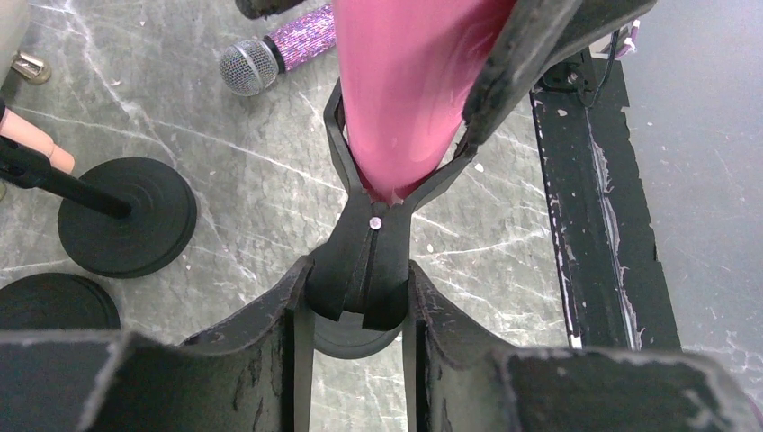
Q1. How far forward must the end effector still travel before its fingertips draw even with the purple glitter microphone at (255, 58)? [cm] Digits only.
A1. 26.7

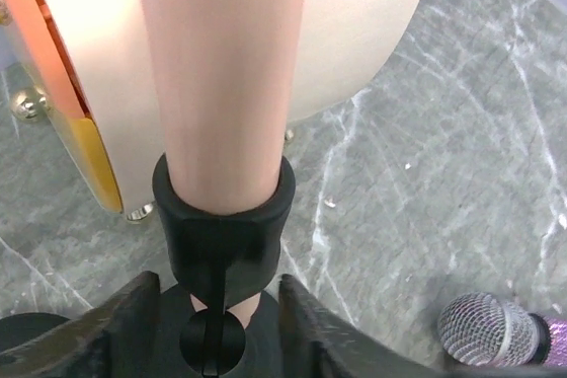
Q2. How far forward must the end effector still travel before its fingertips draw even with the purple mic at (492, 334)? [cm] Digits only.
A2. 3.8

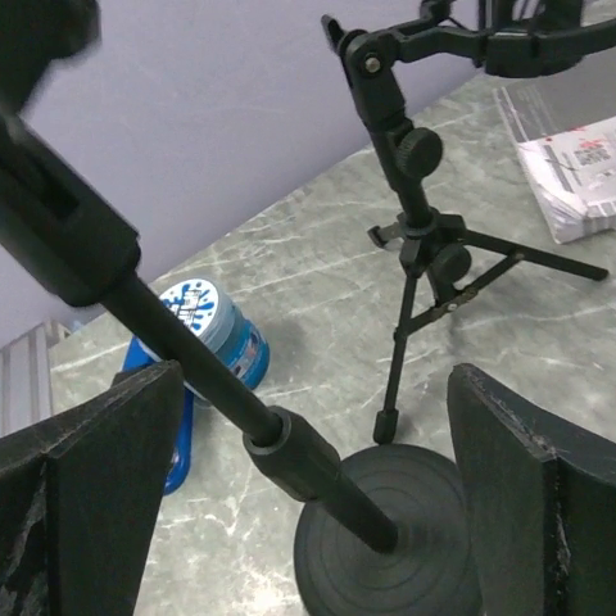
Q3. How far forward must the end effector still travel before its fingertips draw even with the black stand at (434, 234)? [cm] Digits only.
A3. 14.1

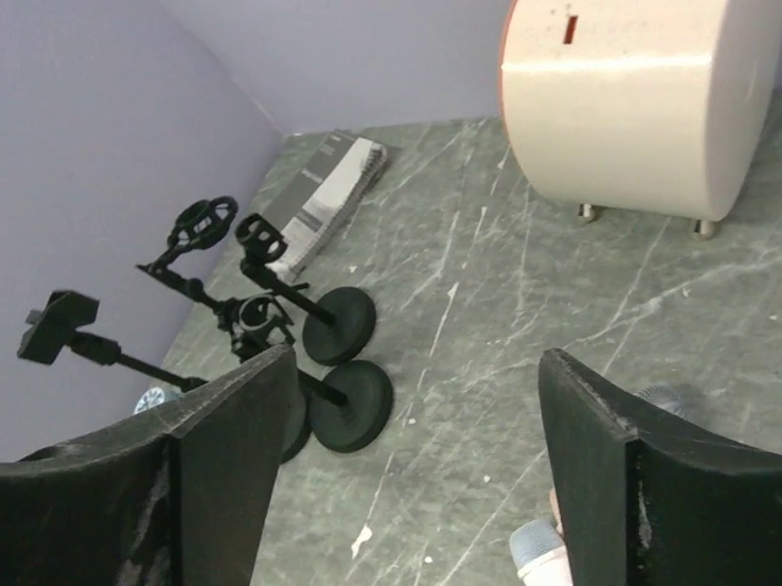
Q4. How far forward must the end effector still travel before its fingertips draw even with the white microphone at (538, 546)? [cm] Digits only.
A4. 3.5

